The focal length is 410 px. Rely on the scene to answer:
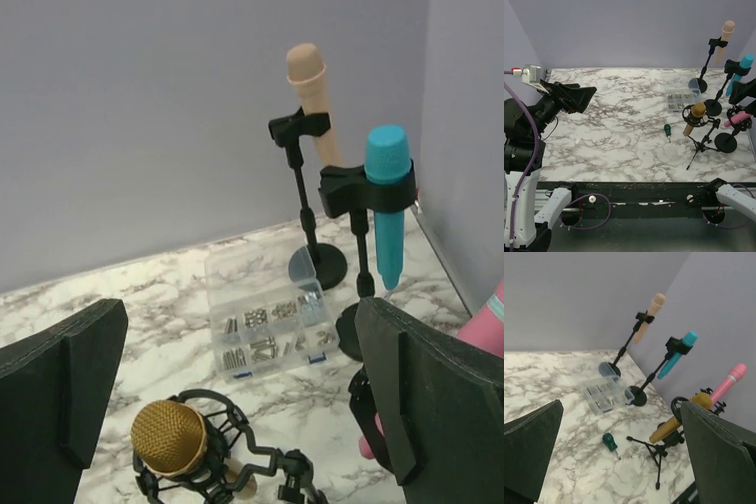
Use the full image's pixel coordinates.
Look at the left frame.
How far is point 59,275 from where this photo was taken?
0.941 m

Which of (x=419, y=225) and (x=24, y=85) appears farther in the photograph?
(x=419, y=225)

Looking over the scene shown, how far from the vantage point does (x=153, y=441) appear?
0.269 m

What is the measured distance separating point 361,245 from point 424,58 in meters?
0.379

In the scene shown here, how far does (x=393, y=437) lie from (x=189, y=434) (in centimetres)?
19.9

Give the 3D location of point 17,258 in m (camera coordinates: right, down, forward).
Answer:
(-0.506, 0.013, 0.887)

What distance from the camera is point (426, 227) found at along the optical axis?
2.607ft

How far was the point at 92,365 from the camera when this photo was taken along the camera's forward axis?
0.393 feet

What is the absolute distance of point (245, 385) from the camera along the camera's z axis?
0.662 meters

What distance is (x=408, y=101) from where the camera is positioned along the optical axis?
72.2cm

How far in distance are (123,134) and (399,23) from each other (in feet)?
1.576

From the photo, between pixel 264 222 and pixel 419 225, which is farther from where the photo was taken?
pixel 264 222

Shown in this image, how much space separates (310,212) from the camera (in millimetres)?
675

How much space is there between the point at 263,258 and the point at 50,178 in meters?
0.428

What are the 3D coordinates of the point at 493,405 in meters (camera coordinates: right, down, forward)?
(0.038, 0.024, 0.063)

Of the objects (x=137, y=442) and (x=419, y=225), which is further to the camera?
(x=419, y=225)

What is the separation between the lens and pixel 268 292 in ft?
2.518

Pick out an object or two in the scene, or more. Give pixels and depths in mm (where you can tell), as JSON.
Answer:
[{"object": "clear parts box", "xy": [266, 325]}, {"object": "gold microphone", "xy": [168, 437], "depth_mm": 269}, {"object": "blue microphone", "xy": [388, 156], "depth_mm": 391}, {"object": "shock mount", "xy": [268, 459]}, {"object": "beige microphone", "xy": [308, 91], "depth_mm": 522}]
